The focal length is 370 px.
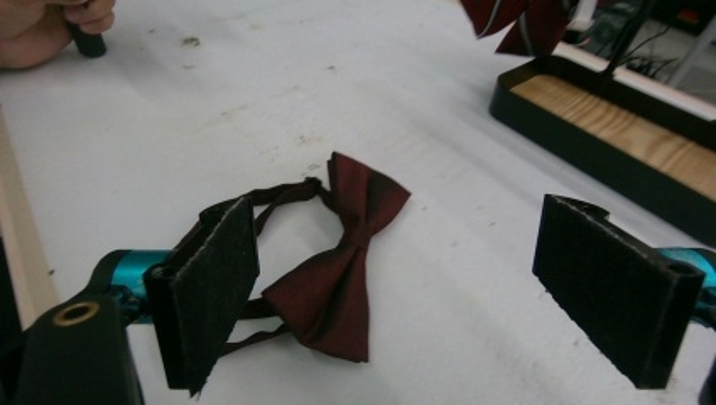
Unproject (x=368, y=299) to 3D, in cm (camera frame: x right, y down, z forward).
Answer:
(0.6, 5.2, 19.7)

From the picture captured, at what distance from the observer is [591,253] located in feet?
0.27

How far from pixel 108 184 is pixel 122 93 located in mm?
114

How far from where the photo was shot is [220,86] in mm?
328

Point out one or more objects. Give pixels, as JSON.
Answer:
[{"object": "bow tie", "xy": [341, 253]}]

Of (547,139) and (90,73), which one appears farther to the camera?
(90,73)

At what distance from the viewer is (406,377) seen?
0.17 metres

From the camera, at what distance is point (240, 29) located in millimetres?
409

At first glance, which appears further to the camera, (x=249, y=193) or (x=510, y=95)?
(x=510, y=95)

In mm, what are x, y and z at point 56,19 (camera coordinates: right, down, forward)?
(-263, -160, 319)

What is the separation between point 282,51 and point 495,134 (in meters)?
0.23

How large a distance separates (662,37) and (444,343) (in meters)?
2.52

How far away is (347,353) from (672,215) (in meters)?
0.23

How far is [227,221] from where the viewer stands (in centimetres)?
8.6

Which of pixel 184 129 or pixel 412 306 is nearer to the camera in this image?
pixel 412 306

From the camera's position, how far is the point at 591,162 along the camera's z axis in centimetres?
26.5

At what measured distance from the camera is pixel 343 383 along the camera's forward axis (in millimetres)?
168

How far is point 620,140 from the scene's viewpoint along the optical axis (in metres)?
0.29
